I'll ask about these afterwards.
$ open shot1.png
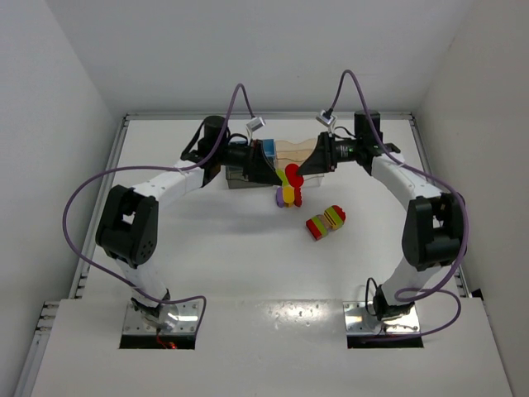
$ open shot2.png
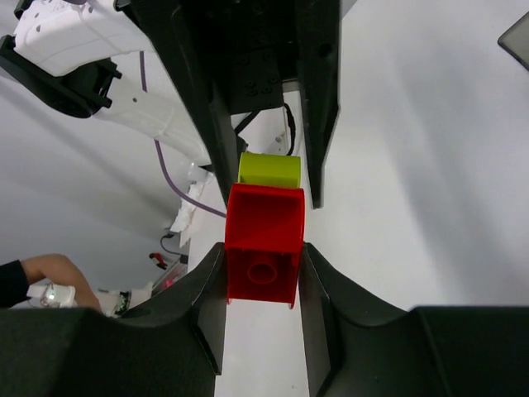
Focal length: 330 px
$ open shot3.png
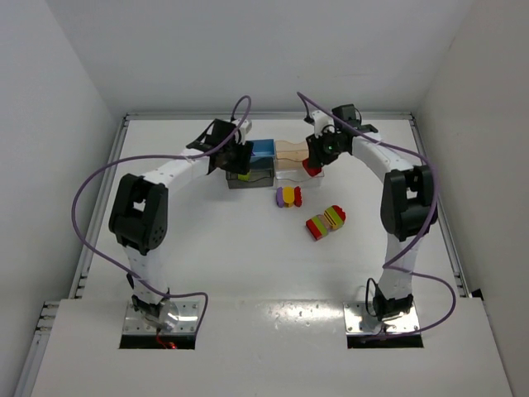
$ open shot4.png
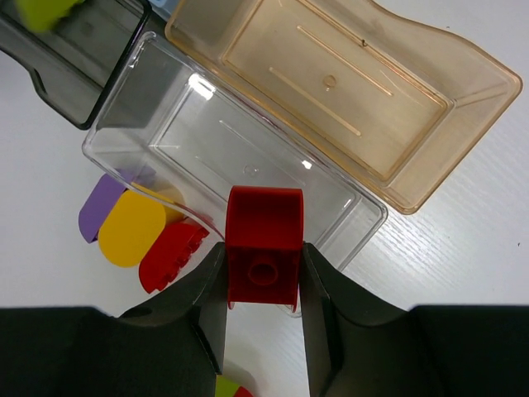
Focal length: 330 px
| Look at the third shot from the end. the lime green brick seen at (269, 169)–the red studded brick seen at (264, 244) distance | 4.6 cm. |
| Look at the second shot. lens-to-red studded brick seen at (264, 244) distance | 13.3 cm. |
